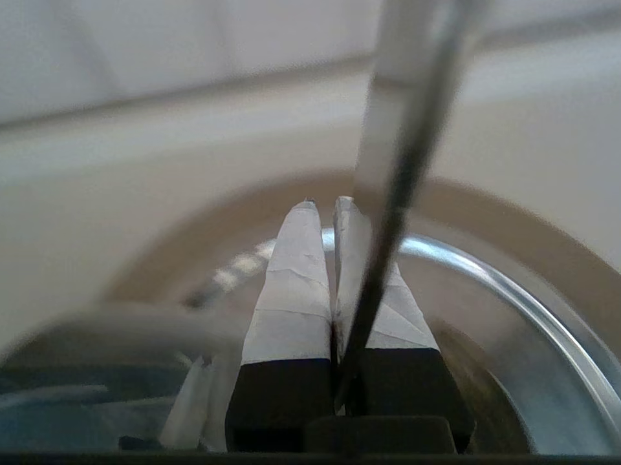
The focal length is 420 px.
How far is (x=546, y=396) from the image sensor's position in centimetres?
19.2

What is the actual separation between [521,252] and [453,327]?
5.5 centimetres

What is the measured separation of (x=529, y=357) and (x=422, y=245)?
7.4 centimetres

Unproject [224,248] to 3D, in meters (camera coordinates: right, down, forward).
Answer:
(-0.049, 0.009, 0.239)

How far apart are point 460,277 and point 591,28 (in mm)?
182

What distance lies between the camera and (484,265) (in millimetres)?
222

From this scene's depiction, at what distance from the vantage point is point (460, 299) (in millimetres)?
220

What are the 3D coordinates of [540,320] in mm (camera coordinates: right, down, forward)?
(110, 42, 206)

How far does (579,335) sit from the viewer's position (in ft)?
0.652

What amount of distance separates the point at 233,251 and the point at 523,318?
154mm

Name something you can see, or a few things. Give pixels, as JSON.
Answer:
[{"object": "thin grey ladle handle", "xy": [391, 130]}]

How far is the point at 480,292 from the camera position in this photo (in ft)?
0.720

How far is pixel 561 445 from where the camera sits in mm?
181

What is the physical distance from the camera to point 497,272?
219 millimetres

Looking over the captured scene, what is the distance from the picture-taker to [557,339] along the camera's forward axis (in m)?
0.200

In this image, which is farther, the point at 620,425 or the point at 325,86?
the point at 325,86

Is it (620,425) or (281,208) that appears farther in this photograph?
(281,208)
